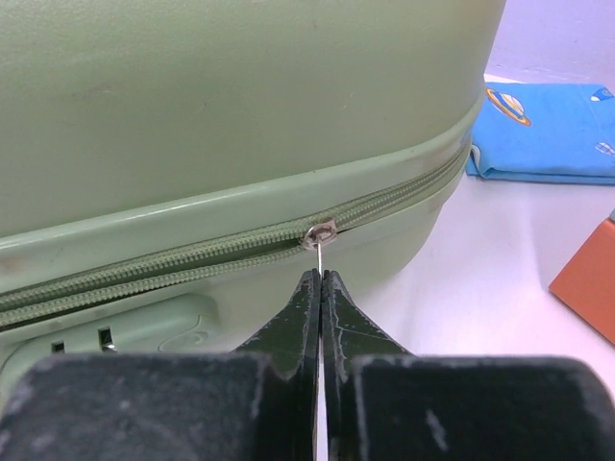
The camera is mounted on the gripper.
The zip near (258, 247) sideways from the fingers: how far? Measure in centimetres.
left: 2.2
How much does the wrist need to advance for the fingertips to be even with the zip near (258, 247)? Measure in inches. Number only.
0.3
